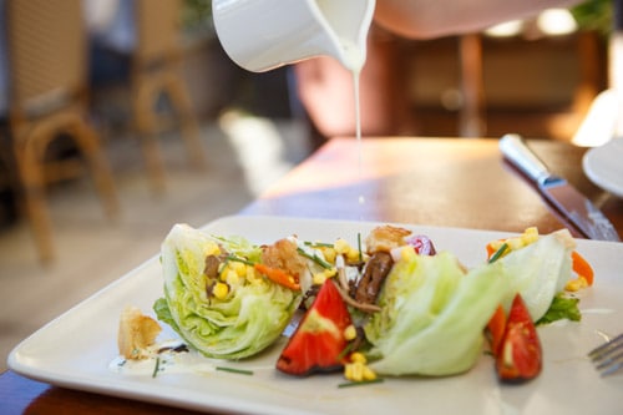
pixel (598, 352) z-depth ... 598 millimeters
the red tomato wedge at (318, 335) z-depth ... 591 millimeters
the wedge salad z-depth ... 615 millimeters
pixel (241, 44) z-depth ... 680 millimeters
